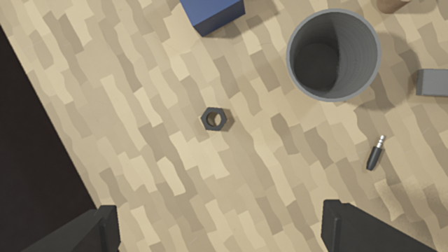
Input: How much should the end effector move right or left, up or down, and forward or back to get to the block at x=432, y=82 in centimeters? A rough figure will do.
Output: 22 centimetres right, then 2 centimetres up, then 21 centimetres forward
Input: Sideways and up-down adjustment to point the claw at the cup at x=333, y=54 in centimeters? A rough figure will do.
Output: 12 centimetres right, then 5 centimetres up
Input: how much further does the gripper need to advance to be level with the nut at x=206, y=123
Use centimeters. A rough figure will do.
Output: approximately 23 centimetres
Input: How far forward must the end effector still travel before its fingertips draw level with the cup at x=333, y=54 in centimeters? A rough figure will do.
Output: approximately 24 centimetres
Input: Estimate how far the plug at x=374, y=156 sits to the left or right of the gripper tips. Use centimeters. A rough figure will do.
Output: 17 centimetres right
